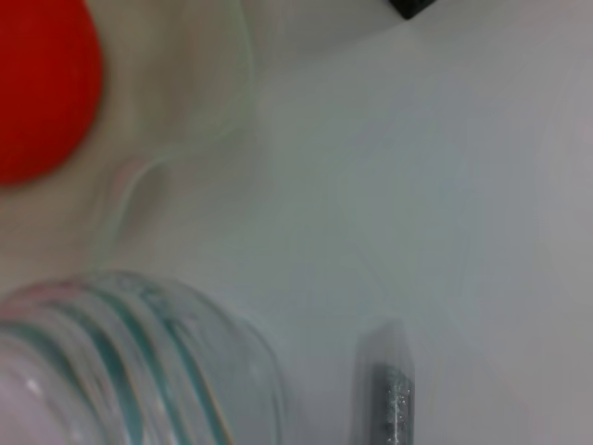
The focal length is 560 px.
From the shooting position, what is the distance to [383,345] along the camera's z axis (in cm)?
20.4

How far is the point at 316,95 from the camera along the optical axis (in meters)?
0.227

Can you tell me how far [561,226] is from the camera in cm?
21.3

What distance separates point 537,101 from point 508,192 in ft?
0.131

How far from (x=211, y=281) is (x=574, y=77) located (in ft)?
0.538

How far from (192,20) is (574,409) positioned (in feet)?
0.677

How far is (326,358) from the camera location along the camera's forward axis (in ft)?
0.667

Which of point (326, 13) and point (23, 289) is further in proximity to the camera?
point (326, 13)

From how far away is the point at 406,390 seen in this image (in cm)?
20.1

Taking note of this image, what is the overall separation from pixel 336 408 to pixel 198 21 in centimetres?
16.1

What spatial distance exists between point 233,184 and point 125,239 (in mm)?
46

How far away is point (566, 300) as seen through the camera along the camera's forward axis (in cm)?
20.7

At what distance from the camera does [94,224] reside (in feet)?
0.705

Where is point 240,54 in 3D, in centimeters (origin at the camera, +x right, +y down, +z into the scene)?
(-2.0, -7.0, 23.1)

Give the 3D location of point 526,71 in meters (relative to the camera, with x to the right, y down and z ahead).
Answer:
(0.095, -0.061, 0.228)

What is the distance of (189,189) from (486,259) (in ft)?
0.378

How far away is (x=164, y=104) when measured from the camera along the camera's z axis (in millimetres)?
226

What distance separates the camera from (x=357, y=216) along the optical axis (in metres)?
0.215

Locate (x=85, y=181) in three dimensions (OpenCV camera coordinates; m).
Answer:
(-0.079, -0.017, 0.219)
